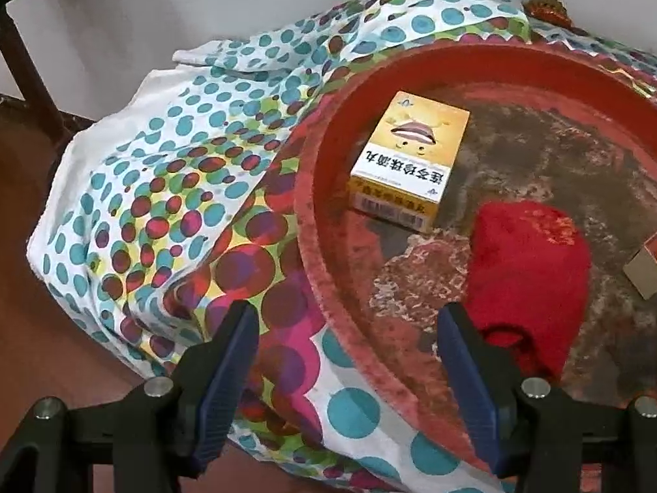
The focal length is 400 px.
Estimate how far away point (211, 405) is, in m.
0.072
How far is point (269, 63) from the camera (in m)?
0.544
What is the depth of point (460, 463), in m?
0.144
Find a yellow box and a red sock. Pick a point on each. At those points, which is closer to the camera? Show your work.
Yellow box: pixel (409, 162), depth ≈ 21.8 cm
Red sock: pixel (530, 273), depth ≈ 15.3 cm
Compare the depths: 15.3 < 21.8
Closer to the camera: red sock
